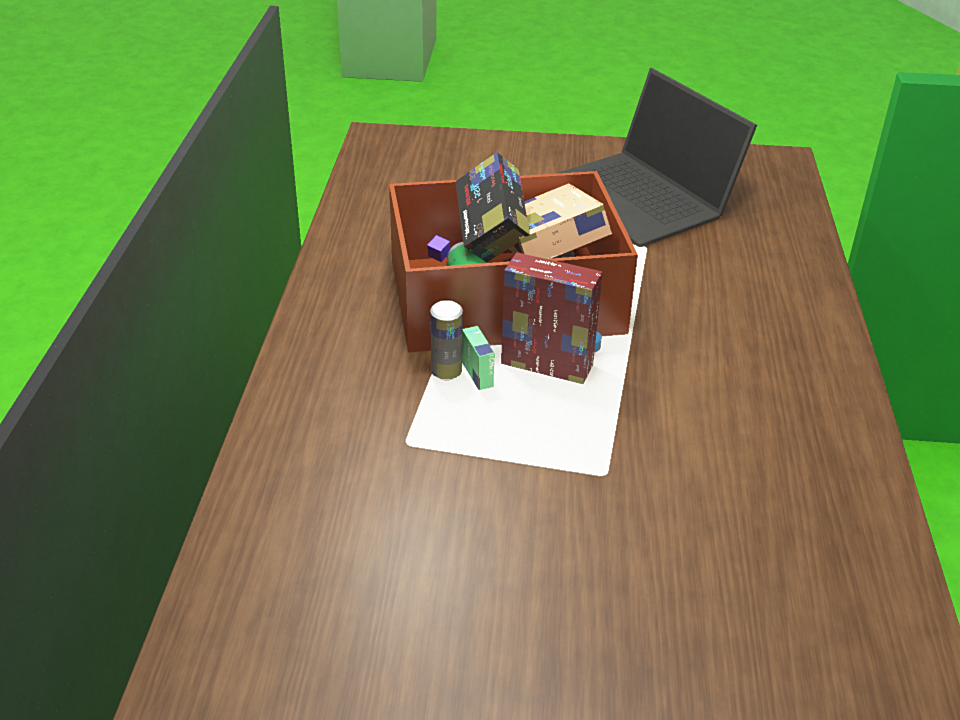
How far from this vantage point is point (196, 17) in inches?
214.47

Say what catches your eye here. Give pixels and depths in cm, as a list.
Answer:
- laptop [673,161]: 244.1 cm

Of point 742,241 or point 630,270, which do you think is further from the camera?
point 742,241

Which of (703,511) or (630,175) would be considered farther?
(630,175)

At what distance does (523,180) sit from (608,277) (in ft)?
1.015

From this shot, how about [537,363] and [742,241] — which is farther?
[742,241]

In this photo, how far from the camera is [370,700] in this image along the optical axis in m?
1.418

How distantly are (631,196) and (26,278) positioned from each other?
2194mm

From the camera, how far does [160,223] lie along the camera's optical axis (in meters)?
1.881

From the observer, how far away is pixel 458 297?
75.84 inches

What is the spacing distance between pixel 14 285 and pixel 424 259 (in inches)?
78.03

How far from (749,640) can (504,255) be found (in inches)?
38.68

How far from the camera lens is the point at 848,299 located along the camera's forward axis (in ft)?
7.018

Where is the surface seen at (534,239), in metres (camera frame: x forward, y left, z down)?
(1.969, -0.095, -0.211)

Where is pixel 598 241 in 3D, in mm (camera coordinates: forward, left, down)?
(2163, -228, -228)

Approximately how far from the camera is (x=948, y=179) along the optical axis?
102.98 inches

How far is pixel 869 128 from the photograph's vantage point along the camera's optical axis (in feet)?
15.166

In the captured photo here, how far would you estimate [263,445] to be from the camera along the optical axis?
178.9 cm
